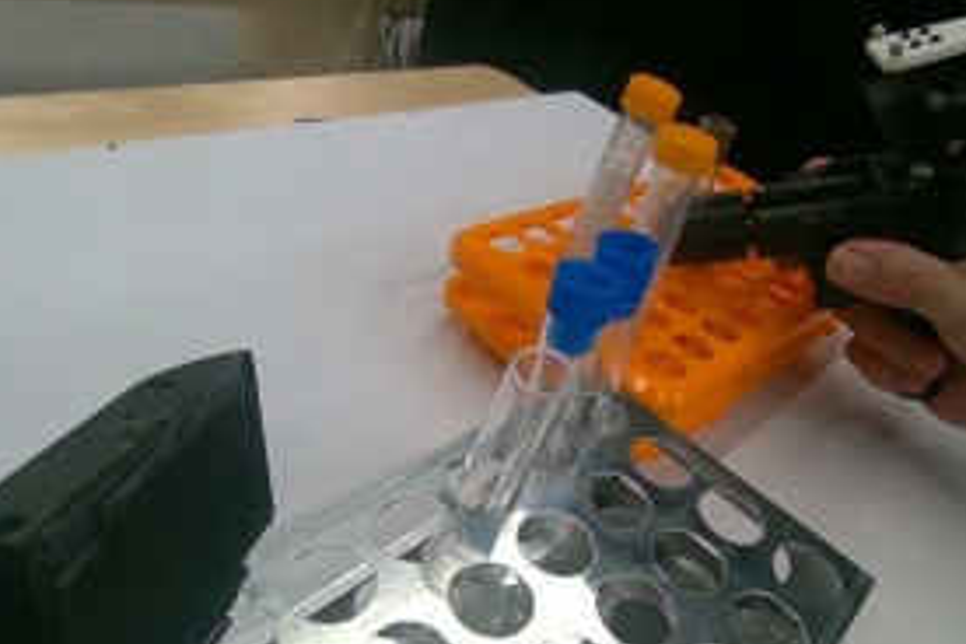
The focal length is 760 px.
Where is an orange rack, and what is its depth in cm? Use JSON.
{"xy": [733, 320], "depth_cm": 34.6}
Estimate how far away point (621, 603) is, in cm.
16.9
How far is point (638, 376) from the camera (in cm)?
28.1
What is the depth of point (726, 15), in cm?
120.3
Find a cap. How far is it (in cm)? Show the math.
Location: (589, 285)
Edges: (564, 352), (594, 262)
Size in pixels = √((594 - 564)² + (352 - 262)²) = 95 px
Real size ≈ 2.2 cm
Distance = focal length · real size / size in pixels = 760 · 2.2 / 95 = 17.6 cm
